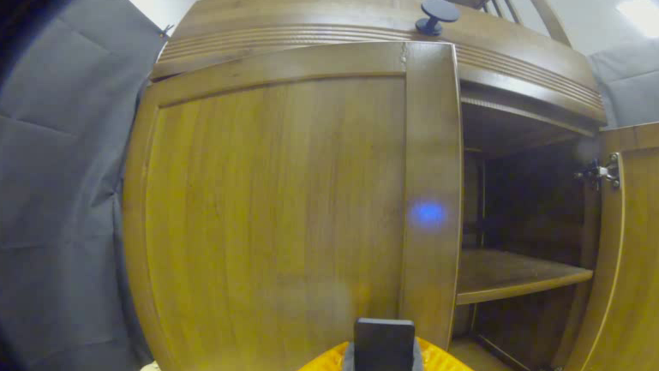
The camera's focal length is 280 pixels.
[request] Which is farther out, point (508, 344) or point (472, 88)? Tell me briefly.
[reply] Point (508, 344) sits farther back.
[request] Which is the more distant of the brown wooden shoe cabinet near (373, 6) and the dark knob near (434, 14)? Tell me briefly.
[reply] I'd go with the brown wooden shoe cabinet.
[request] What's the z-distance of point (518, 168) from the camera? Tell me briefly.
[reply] 0.487 m, roughly.
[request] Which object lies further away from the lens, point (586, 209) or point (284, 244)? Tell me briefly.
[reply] Point (586, 209) is the farther one.
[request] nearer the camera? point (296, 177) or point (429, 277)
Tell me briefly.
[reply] It looks like point (429, 277) is nearer.
